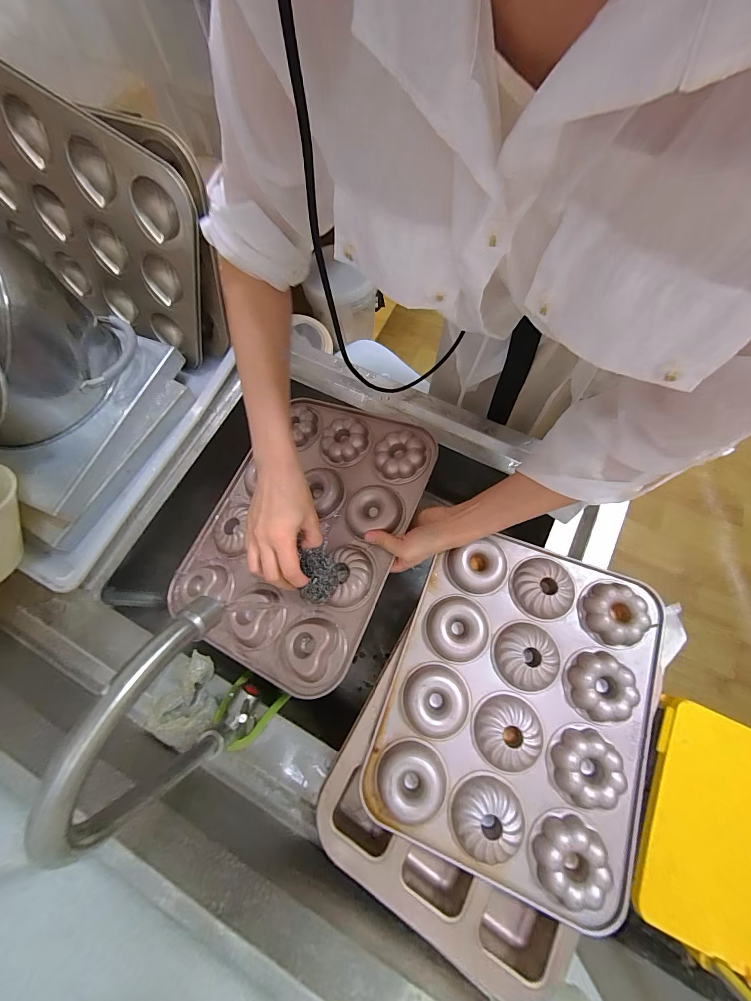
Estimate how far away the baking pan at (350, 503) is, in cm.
45.4
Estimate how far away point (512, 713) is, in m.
0.36
